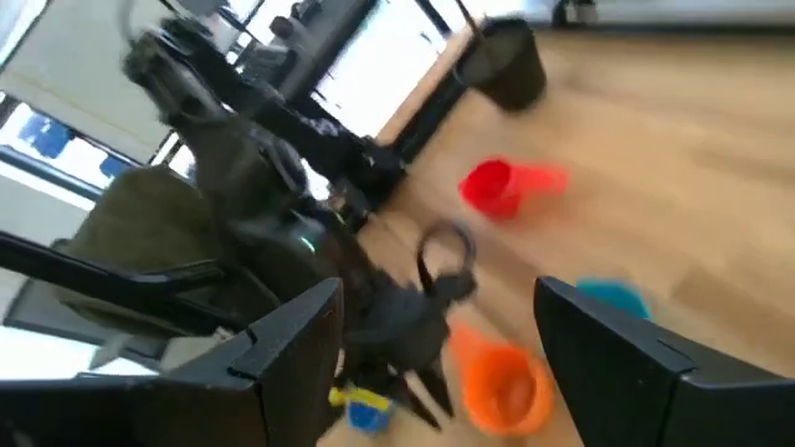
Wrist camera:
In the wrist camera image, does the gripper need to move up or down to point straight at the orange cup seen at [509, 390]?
down
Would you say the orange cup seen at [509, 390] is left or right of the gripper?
right
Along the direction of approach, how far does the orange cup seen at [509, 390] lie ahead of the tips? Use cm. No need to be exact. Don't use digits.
twenty-three centimetres
